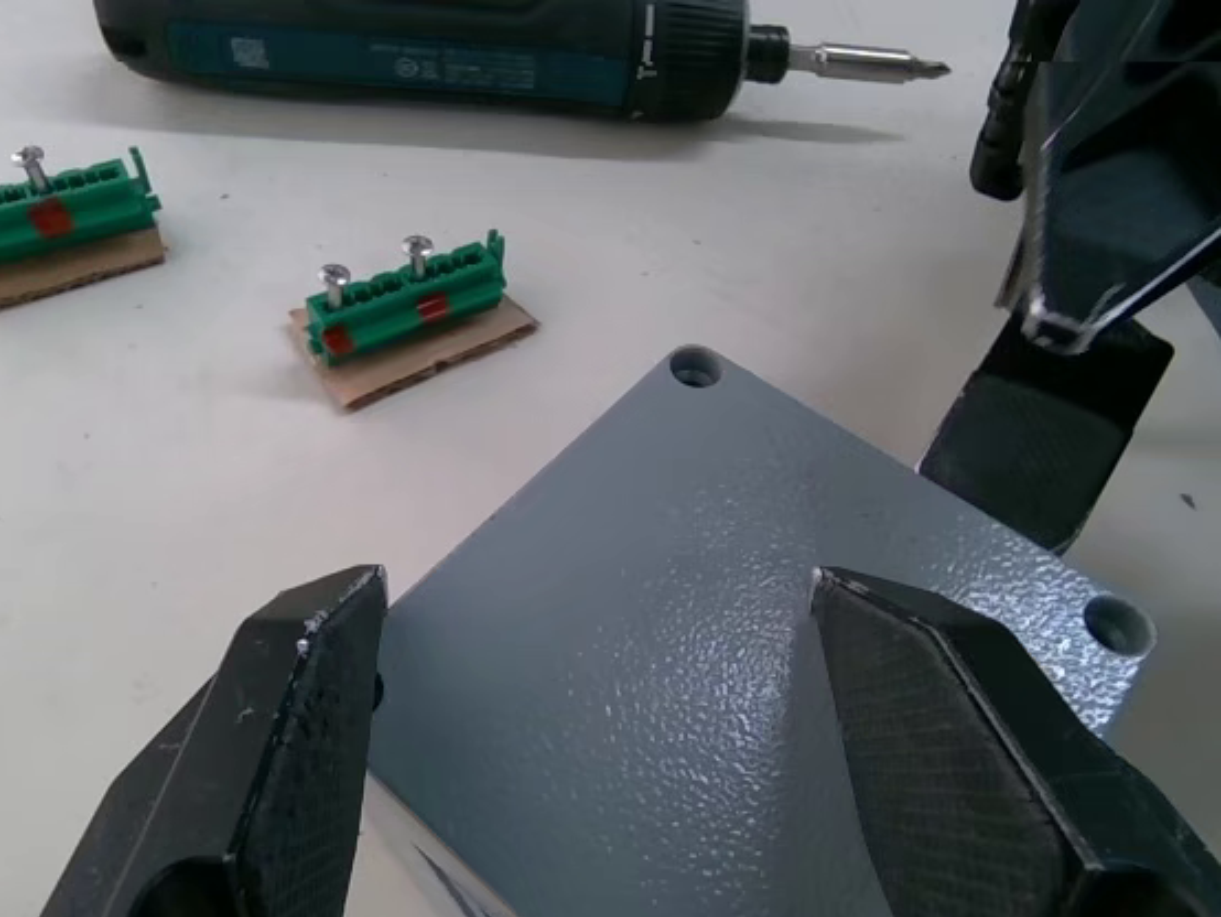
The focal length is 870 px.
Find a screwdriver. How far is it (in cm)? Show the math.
Pixel: (655, 60)
Endpoints: (122, 60), (926, 60)
Span in the image = 926 - 122 = 804 px
Physical span ~ 22.7 cm
Depth = focal length * physical span / span in the image = 870 * 22.7 / 804 = 24.6 cm
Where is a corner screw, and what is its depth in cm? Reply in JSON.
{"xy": [27, 159], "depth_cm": 18.3}
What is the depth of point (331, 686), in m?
0.076
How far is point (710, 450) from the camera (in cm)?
11.5
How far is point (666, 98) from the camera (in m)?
0.243
